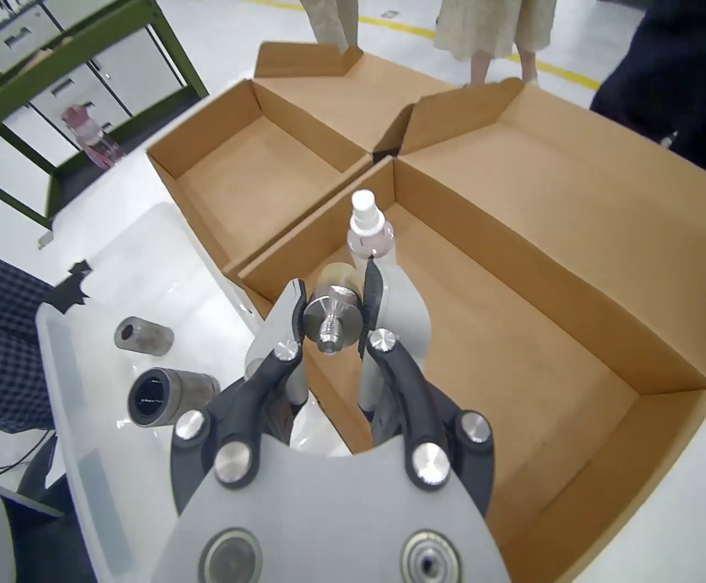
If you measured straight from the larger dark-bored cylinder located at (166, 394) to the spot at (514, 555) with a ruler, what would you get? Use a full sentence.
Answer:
Taking depth into account, the larger dark-bored cylinder located at (166, 394) and the spot at (514, 555) are 30.4 cm apart.
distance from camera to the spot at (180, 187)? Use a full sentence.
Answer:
The range from the camera to the spot at (180, 187) is 44.5 cm.
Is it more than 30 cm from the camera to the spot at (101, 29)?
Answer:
Yes
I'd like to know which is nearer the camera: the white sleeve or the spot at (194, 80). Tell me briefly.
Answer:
I don't see a white sleeve.
